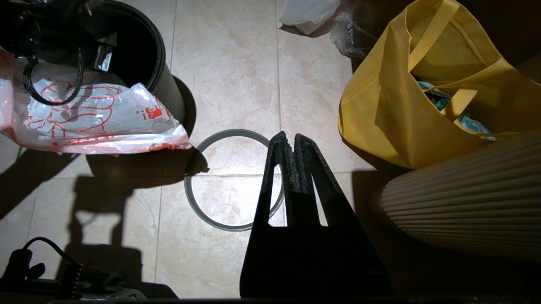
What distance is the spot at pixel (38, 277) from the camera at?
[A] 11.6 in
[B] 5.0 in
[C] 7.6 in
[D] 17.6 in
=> D
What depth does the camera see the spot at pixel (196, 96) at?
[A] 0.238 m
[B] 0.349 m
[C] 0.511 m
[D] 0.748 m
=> D
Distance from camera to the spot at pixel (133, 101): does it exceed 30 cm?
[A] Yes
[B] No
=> A
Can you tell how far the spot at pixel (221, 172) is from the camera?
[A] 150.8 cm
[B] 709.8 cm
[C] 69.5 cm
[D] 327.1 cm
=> C
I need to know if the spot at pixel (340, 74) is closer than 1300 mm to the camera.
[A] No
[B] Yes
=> B
